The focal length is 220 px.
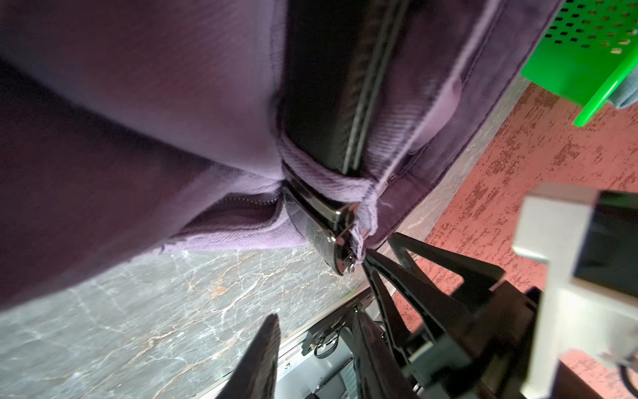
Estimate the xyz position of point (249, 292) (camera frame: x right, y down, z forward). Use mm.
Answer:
(-57, 75, 190)

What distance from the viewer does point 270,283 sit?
204 millimetres

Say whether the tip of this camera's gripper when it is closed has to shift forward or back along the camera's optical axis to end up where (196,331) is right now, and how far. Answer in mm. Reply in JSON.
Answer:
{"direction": "forward", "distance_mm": 76}

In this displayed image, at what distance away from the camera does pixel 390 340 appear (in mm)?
163

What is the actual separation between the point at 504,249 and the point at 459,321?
1.615ft

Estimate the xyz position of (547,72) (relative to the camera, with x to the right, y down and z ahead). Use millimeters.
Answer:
(279, -142, 269)

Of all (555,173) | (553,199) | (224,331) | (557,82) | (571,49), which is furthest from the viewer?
(555,173)

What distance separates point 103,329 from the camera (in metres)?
0.119

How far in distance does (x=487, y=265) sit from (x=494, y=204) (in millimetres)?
423

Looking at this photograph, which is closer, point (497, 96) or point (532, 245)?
point (532, 245)

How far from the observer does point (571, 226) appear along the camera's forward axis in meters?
0.089

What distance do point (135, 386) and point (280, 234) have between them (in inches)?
5.88

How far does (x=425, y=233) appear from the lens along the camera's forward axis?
53.7 centimetres

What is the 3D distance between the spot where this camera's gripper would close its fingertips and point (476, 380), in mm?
91

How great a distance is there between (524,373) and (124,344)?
226 mm

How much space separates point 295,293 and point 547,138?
0.535 m

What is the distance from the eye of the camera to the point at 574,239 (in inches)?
3.51

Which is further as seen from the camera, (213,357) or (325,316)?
(325,316)

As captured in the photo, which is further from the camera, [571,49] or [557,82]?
[557,82]

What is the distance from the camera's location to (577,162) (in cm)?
40.1

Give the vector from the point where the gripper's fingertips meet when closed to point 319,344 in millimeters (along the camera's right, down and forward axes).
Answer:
(5, 177, 274)

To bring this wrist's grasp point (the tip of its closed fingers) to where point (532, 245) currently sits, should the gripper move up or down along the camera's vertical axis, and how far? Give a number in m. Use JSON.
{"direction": "up", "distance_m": 0.030}

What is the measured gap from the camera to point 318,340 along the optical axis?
1.206ft

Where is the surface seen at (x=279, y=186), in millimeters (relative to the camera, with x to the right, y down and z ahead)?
(-21, -6, 123)

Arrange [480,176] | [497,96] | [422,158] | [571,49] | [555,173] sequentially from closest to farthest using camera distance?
[497,96] < [422,158] < [571,49] < [555,173] < [480,176]

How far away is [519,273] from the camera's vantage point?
0.477 meters

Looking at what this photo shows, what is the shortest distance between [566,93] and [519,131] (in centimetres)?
21.8
